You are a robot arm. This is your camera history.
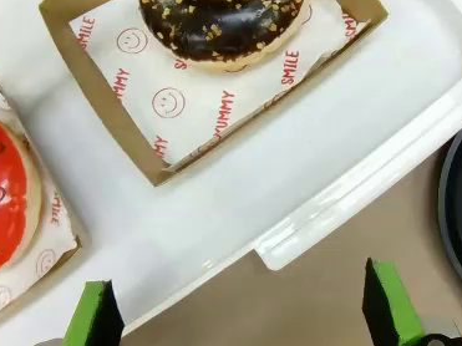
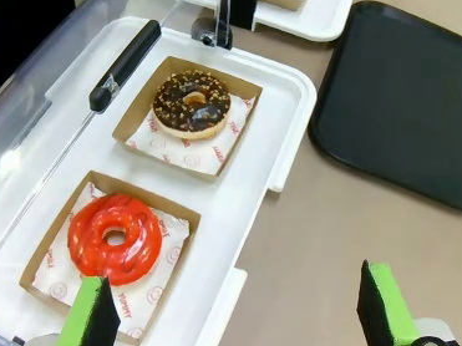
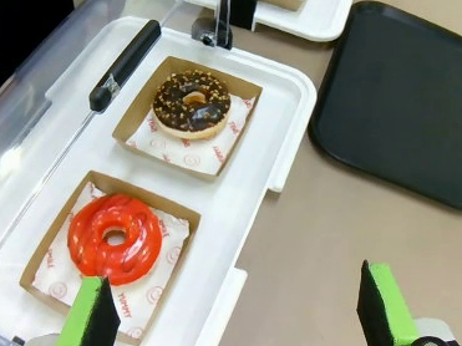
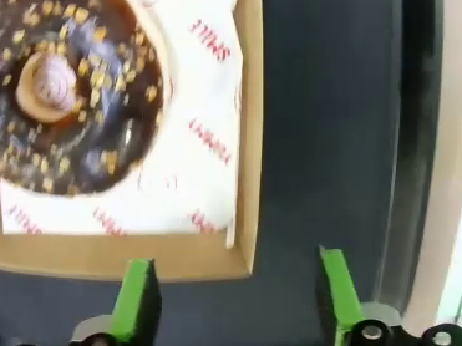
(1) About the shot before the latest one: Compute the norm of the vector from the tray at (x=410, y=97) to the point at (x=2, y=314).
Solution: Somewhere around 58 cm.
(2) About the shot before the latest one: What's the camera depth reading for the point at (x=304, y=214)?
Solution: Approximately 50 cm.
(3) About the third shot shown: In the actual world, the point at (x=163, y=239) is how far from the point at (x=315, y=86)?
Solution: 30 cm
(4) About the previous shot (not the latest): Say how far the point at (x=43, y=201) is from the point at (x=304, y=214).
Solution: Roughly 29 cm in a straight line.
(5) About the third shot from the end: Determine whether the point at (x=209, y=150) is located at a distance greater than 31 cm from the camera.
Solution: yes
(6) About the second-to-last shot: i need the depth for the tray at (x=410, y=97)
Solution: 60 cm, roughly.
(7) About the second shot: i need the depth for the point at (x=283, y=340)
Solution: Somewhere near 43 cm.
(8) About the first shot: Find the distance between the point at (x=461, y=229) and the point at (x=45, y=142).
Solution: 25 cm or so.
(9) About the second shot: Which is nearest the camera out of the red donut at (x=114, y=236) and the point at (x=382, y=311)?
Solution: I'd say the point at (x=382, y=311).
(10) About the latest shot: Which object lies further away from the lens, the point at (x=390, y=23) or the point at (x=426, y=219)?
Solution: The point at (x=426, y=219) sits farther back.
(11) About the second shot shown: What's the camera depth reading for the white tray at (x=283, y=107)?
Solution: 57 cm or so.
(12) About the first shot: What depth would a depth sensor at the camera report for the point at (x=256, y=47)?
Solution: The point at (x=256, y=47) sits about 21 cm away.
